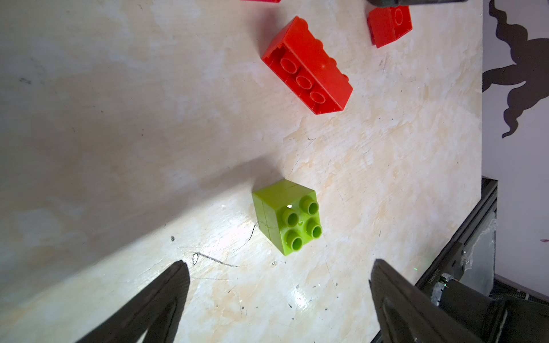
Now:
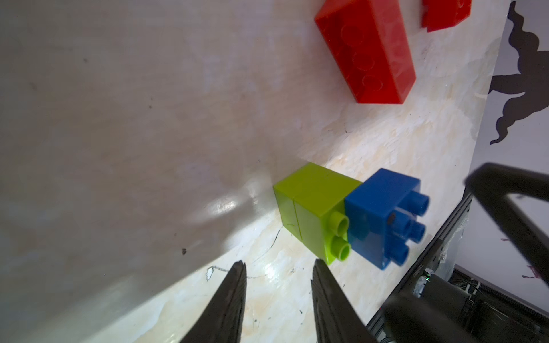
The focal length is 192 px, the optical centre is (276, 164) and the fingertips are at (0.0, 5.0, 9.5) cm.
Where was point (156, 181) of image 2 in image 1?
[148, 185]
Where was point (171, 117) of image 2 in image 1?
[156, 140]
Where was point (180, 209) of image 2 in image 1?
[167, 206]
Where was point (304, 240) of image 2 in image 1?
[270, 234]
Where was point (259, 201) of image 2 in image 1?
[232, 199]
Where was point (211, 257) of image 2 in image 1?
[195, 245]
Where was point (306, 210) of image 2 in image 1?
[268, 205]
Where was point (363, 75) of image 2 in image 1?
[309, 93]
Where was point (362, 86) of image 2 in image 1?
[312, 101]
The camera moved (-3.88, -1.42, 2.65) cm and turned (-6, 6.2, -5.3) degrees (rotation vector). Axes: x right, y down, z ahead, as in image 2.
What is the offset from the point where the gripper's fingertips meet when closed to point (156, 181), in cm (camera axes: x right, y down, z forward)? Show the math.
In image 1: (148, 185)
Lens distortion: small
Corrected for the turn = (148, 185) rotated by (6, -6.2, 5.3) degrees = (115, 152)
Disparity in x = 115 - 156 = -41 px
Pixels from centre = 115 - 276 = -161 px
Depth = (focal length * move right - pixels from centre * move ahead) / disparity = (192 * (-3.88) - (-161) * 2.65) / (-41) = (-744.96 - (-426.65)) / (-41) = -318.31 / (-41) = 7.8 cm
Right of the camera = (x - centre x) * depth / focal length = (156 - 276) * 7.8 / 192 = -4.9 cm
Down from the camera = (y - centre y) * depth / focal length = (181 - 164) * 7.8 / 192 = 0.7 cm
Offset = (right, down, depth) - fingertips = (-4.9, 0.7, 7.8) - (0.0, 5.0, 9.5) = (-4.9, -4.3, -1.7) cm
Between the fingers? no
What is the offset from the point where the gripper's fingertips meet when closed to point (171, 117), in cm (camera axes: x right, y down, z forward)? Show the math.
In image 1: (156, 140)
Lens distortion: small
Corrected for the turn = (156, 140) rotated by (6, -6.2, 5.3) degrees = (126, 103)
Disparity in x = 126 - 171 = -45 px
Pixels from centre = 126 - 276 = -150 px
Depth = (focal length * move right - pixels from centre * move ahead) / disparity = (192 * (-3.88) - (-150) * 2.65) / (-45) = (-744.96 - (-397.5)) / (-45) = -347.46 / (-45) = 7.7 cm
Right of the camera = (x - centre x) * depth / focal length = (171 - 276) * 7.7 / 192 = -4.2 cm
Down from the camera = (y - centre y) * depth / focal length = (117 - 164) * 7.7 / 192 = -1.9 cm
Offset = (right, down, depth) - fingertips = (-4.2, -1.9, 7.7) - (0.0, 5.0, 9.5) = (-4.2, -6.9, -1.8) cm
Between the fingers? no
